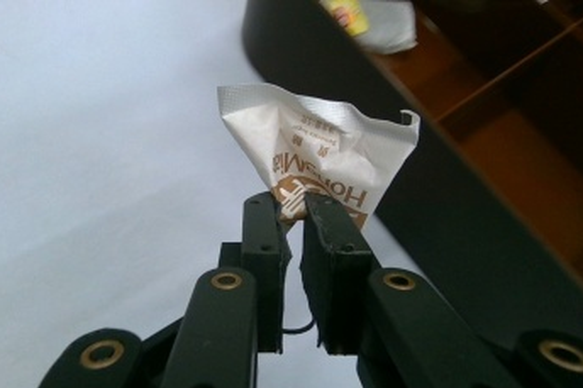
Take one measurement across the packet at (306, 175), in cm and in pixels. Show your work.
Real size ~ 3.2 cm
Edge pixels: (298, 219), (320, 101)
Size in the image = sqrt((320 - 298)**2 + (219 - 101)**2) = 120 px
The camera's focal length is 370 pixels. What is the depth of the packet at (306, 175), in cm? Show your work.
Distance = focal length * real size / size in the image = 370 * 3.2 / 120 = 9.9 cm
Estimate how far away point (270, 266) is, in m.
0.07
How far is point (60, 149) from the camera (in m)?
0.16
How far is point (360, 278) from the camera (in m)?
0.07
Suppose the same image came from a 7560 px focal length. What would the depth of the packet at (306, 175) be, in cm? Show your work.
Distance = focal length * real size / size in the image = 7560 * 3.2 / 120 = 201.6 cm
